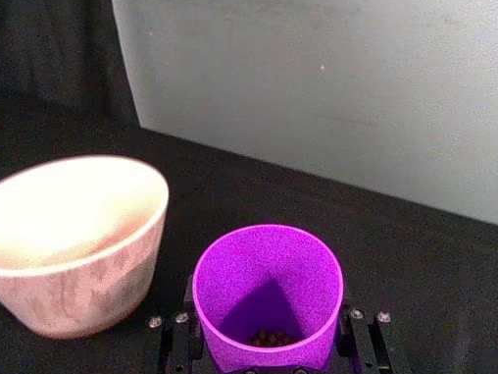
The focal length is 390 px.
| estimated width of the bowl at (74, 283) (m) | 0.131 |
| distance from camera to the mung beans at (269, 338) (m) | 0.165 |
